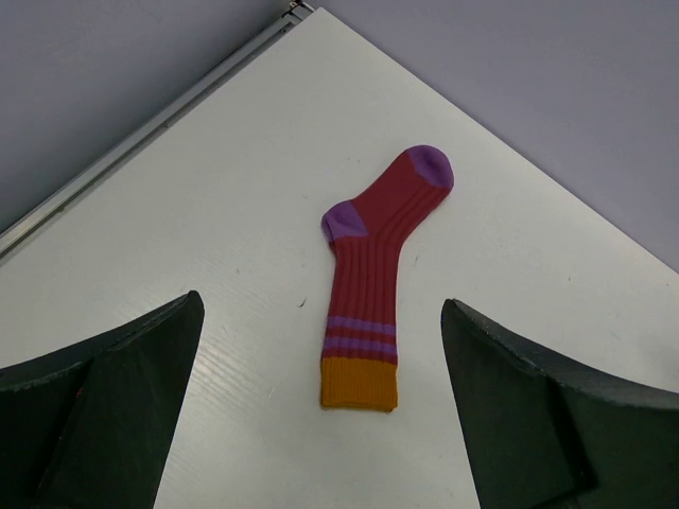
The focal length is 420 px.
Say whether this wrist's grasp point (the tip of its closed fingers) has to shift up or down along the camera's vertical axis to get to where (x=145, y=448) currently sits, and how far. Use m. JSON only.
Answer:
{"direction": "down", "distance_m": 0.032}

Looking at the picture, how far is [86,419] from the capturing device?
0.268ft

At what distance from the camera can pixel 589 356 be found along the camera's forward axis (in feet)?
1.643

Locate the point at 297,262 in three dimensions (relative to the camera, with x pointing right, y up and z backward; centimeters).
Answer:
(-4.1, -0.5, -42.7)

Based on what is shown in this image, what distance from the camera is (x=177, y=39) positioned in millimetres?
443

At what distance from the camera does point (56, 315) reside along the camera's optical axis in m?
0.339

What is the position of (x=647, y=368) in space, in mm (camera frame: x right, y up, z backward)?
(395, -142, -524)

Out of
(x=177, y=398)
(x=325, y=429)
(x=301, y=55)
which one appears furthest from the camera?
(x=301, y=55)

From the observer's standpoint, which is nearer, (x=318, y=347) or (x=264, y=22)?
(x=318, y=347)

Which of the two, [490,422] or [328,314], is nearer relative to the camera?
[490,422]

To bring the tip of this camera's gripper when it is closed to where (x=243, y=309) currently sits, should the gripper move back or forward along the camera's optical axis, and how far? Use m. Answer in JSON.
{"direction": "forward", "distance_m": 0.241}

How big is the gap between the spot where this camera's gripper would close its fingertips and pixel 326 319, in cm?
26.6

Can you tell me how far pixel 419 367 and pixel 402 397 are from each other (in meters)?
0.036

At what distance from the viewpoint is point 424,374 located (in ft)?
1.383

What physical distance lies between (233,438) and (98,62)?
0.349m

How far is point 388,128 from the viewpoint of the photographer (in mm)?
543

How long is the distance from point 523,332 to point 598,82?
1.020ft

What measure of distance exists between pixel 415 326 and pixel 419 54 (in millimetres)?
383

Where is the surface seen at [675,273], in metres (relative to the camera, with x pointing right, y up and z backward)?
(0.508, -0.024, -0.618)

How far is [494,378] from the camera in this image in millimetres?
99

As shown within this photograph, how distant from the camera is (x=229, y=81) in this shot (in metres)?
0.493

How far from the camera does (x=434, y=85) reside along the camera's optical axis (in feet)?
1.969

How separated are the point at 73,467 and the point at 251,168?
40.4 cm

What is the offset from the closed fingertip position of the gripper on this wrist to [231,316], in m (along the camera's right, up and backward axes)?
(-0.092, -0.037, -0.234)

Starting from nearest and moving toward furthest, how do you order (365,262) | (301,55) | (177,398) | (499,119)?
(177,398) → (365,262) → (301,55) → (499,119)

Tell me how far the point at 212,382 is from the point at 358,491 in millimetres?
158

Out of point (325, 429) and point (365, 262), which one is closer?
point (325, 429)
